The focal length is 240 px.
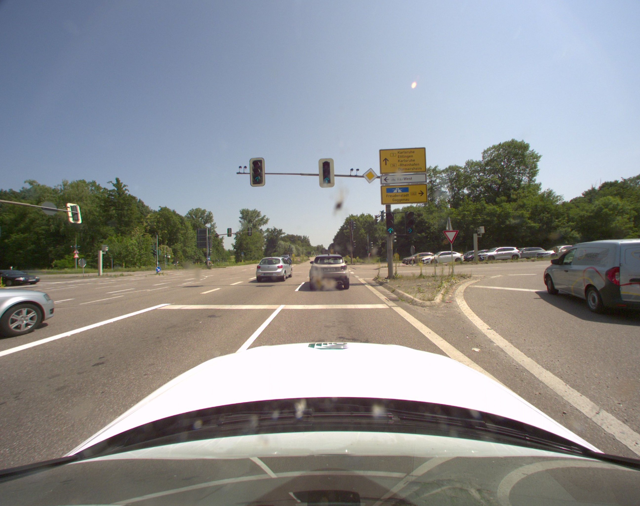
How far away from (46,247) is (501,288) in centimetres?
9264

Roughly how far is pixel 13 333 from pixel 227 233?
1365 inches

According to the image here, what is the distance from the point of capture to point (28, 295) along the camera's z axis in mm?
4873

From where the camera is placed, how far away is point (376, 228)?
2328 inches

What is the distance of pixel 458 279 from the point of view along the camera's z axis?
11784 millimetres

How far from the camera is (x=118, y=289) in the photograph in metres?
13.1

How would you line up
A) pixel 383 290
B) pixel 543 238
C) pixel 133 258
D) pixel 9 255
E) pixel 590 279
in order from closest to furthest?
1. pixel 590 279
2. pixel 383 290
3. pixel 543 238
4. pixel 133 258
5. pixel 9 255

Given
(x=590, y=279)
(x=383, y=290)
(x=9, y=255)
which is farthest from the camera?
(x=9, y=255)

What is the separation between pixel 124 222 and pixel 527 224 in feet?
278

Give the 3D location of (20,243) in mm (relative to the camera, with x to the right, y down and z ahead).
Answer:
(-68363, -1822, 53844)

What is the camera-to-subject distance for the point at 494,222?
41310mm

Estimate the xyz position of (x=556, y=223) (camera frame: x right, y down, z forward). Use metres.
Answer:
(38.25, -4.61, 39.42)

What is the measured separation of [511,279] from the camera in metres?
12.1

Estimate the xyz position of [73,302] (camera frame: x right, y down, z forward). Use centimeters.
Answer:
(-931, 185, 887)

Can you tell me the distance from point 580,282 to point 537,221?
46293 millimetres

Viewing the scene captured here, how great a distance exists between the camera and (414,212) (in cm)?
4987

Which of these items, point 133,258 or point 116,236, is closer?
point 133,258

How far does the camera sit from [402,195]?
41.0 feet

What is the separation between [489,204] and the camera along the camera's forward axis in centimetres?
4360

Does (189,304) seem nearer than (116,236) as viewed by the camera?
Yes

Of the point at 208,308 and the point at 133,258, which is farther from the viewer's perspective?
the point at 133,258

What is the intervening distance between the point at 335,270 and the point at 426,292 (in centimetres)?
363

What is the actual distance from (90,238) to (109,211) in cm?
1600
